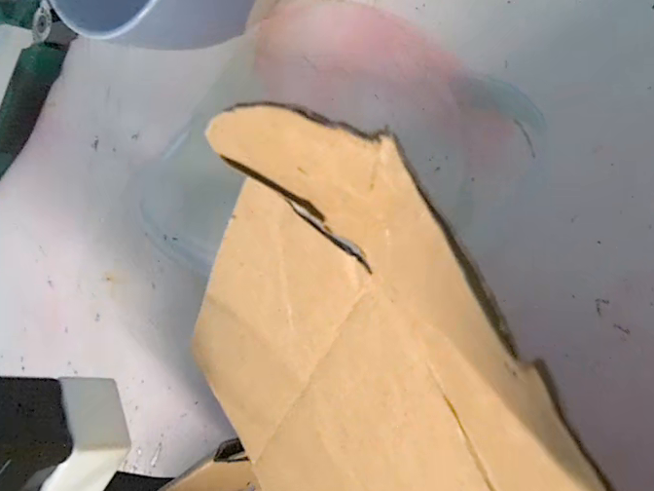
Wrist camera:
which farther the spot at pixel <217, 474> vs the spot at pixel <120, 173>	spot at pixel <120, 173>
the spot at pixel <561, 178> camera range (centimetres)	25.7
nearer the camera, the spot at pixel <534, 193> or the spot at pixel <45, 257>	spot at pixel <534, 193>
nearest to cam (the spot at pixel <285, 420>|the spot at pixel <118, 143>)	spot at pixel <285, 420>
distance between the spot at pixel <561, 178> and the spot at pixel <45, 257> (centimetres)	39.0
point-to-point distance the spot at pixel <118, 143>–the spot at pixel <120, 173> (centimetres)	1.8
